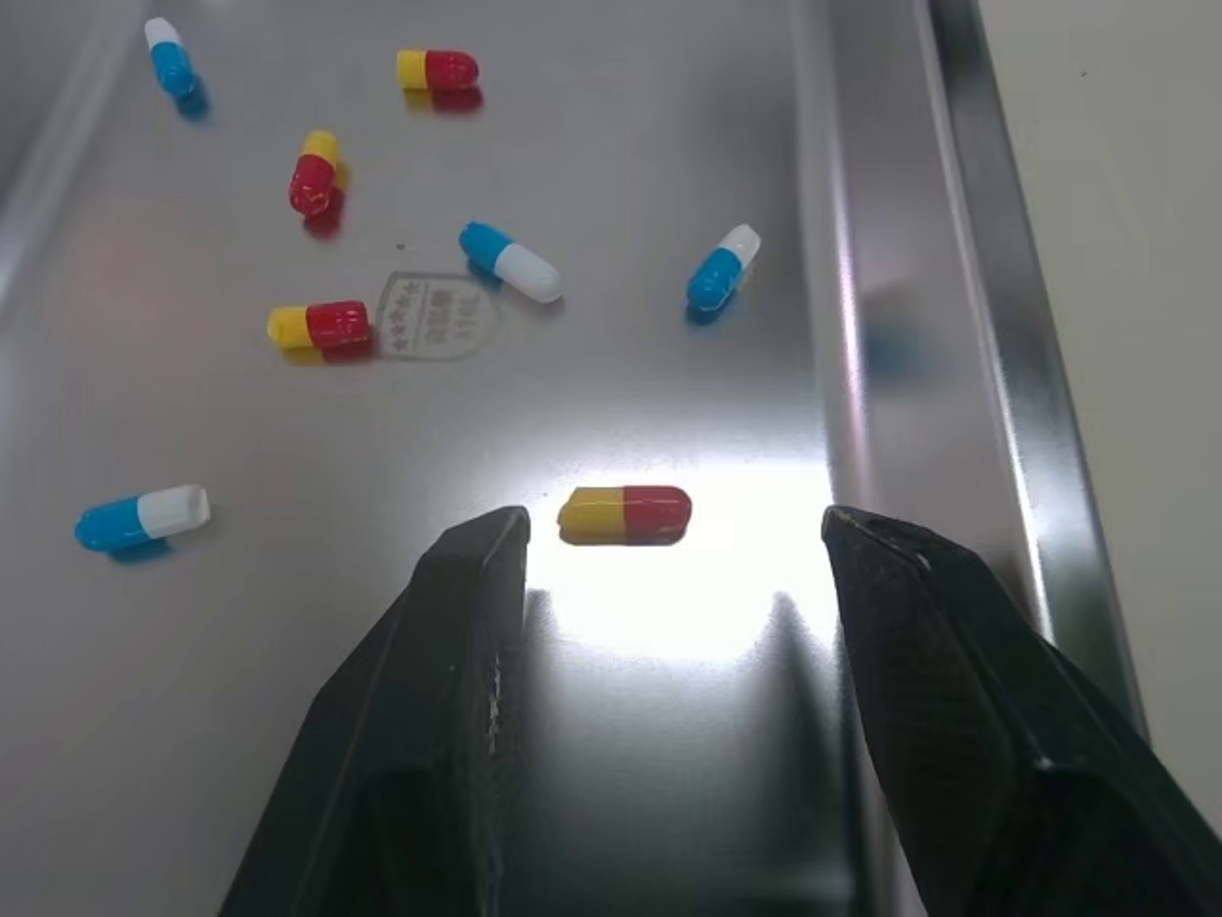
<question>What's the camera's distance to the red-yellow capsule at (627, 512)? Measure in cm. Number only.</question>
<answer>11.9</answer>
